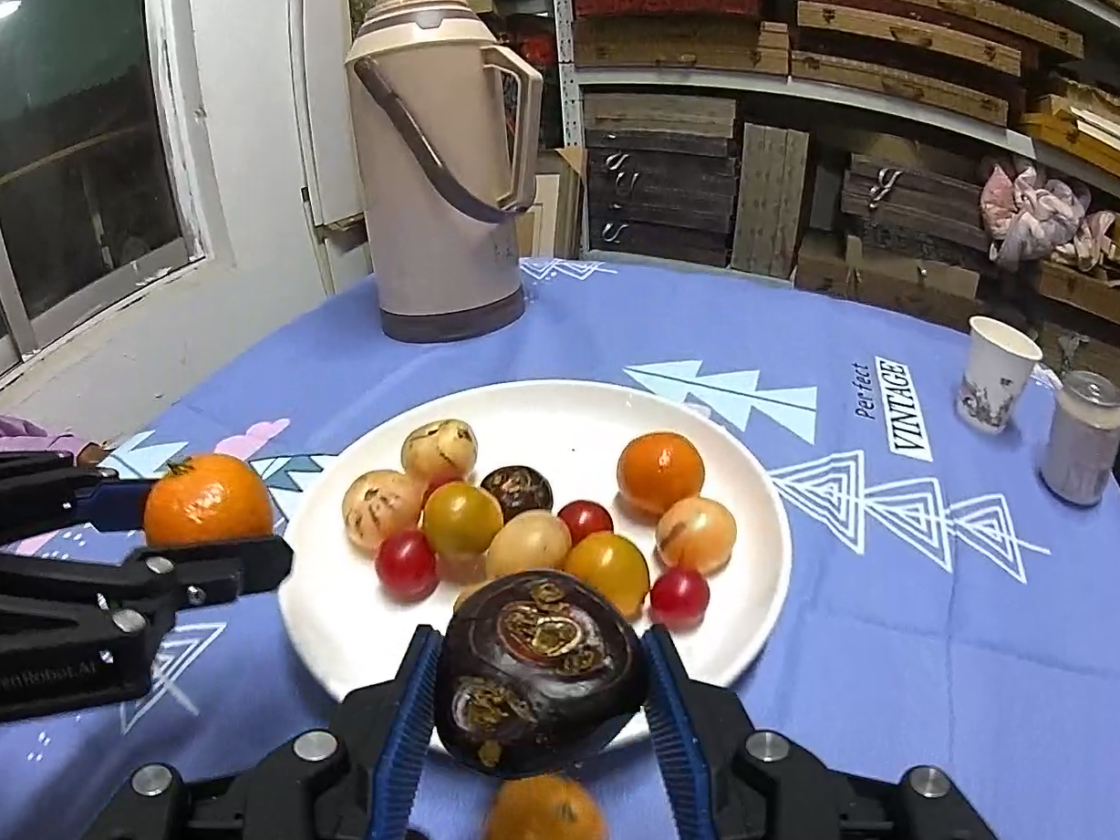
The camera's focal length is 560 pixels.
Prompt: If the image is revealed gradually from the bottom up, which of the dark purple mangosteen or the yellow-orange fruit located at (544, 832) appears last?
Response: the dark purple mangosteen

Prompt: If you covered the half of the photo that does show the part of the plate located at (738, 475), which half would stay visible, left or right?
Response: left

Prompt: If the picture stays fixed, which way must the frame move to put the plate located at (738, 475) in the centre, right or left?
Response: right

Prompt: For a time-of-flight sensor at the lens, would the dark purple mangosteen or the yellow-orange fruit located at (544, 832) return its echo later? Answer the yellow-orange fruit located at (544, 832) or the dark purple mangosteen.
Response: the yellow-orange fruit

